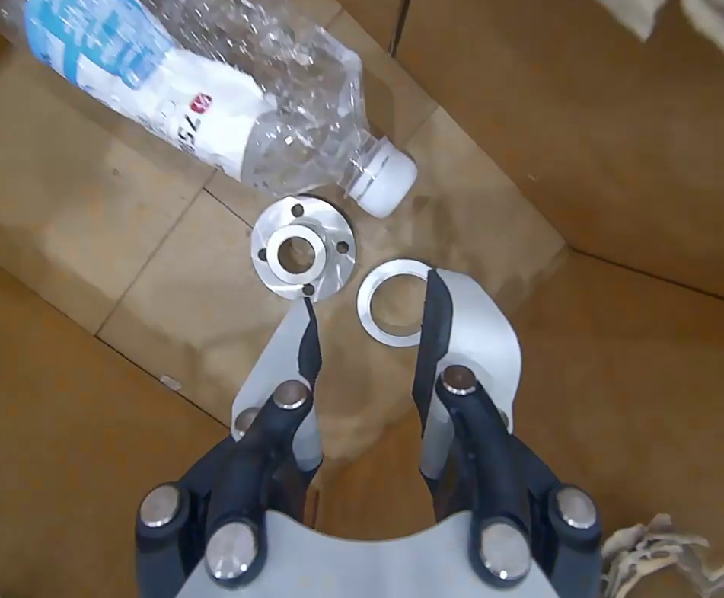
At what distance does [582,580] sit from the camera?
61 mm

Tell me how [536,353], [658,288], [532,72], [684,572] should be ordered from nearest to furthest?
[684,572], [532,72], [658,288], [536,353]

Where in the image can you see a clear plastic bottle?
[168,71]

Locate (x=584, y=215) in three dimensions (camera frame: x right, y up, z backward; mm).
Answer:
(98, 35, -154)

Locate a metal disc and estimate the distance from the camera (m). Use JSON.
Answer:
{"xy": [265, 256], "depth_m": 0.205}

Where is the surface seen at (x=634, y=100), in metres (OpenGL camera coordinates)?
(0.062, 0.045, -0.076)

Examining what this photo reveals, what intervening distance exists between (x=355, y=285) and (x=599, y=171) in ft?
0.437

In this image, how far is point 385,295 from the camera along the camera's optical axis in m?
0.213

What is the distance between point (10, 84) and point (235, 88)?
0.139 meters

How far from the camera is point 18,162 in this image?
192 millimetres

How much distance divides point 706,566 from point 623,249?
114 mm

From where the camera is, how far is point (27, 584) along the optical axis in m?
0.122

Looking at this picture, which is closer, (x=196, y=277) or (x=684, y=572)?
(x=684, y=572)

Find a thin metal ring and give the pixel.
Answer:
(390, 337)

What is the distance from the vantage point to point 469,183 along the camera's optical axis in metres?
0.193

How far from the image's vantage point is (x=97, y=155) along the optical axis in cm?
19.1

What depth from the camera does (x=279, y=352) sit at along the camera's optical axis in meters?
0.097

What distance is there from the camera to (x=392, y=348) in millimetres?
224

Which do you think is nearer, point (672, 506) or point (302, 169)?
point (672, 506)

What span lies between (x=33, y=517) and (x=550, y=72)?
0.744ft
